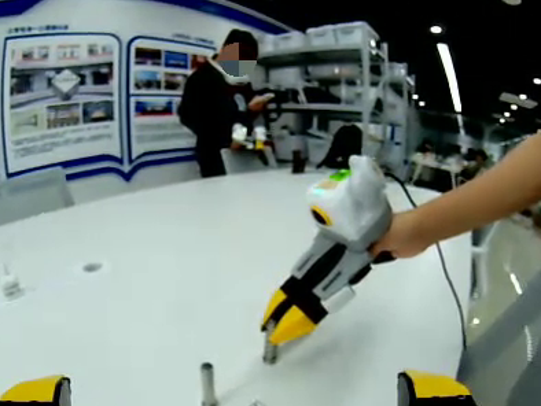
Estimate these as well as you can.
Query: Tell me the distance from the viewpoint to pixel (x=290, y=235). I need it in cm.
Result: 70.2 cm
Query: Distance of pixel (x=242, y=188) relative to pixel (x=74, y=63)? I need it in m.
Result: 1.703 m
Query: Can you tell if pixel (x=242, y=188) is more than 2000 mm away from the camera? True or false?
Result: false
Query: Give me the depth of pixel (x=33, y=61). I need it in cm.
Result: 136.6 cm
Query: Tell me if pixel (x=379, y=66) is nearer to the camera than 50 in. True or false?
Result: false
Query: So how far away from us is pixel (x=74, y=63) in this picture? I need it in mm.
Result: 1636 mm
